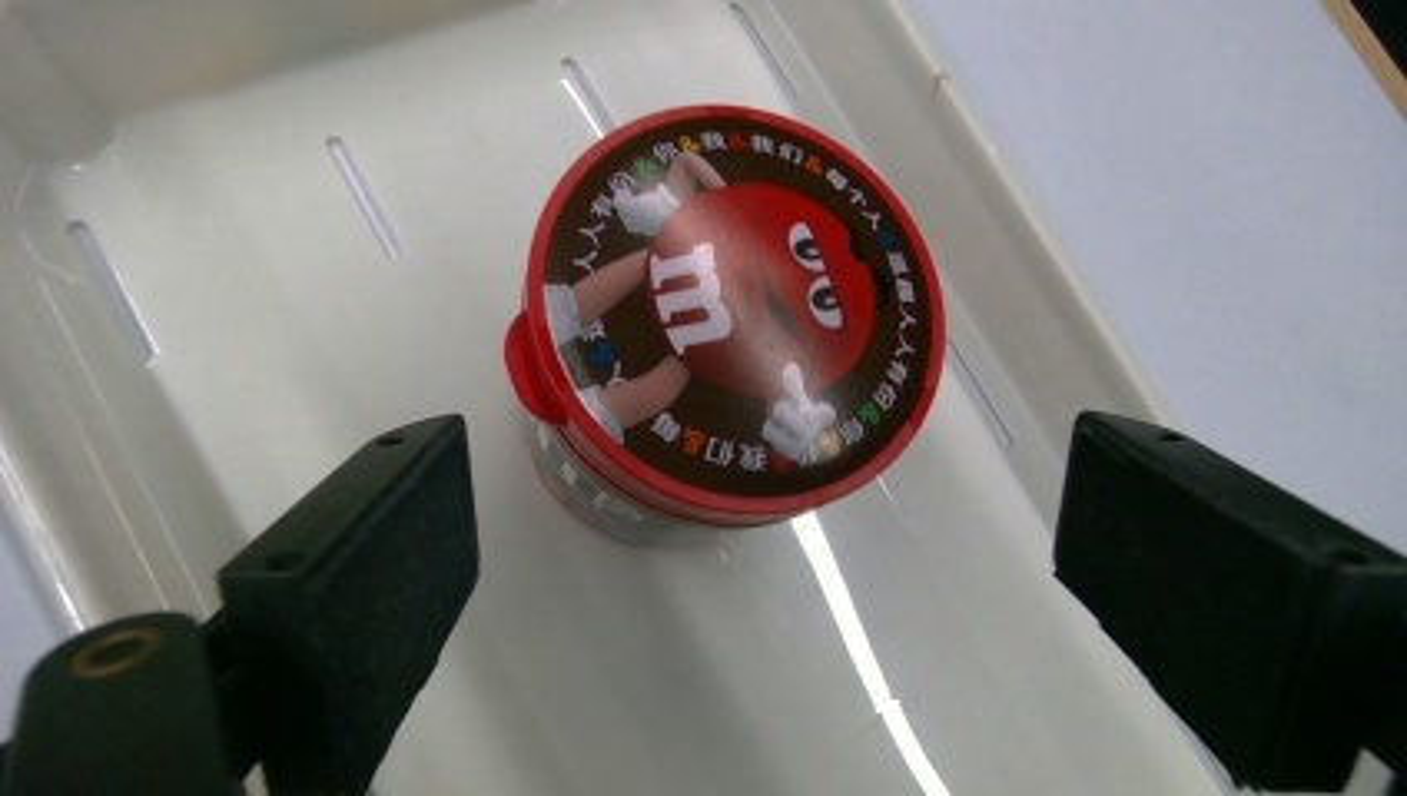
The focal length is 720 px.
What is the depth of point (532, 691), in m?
0.158
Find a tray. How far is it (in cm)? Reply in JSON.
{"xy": [280, 164], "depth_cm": 17.0}
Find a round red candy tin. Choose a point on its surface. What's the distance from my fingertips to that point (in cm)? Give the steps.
Where the fingertips would meet: at (758, 453), depth ≈ 11.2 cm
Round red candy tin: at (725, 336), depth ≈ 10.2 cm
Ahead = object depth - fingertip depth = 10.2 - 11.2 = -1.0 cm
Right of the fingertips ≈ -0.6 cm
Down from the fingertips ≈ -1.7 cm
Distance = √(ahead² + right² + down²) = √((-1.0)² + (-0.6)² + (-1.7)²) = 2.1 cm
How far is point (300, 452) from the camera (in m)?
0.157
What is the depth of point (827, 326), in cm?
10.7
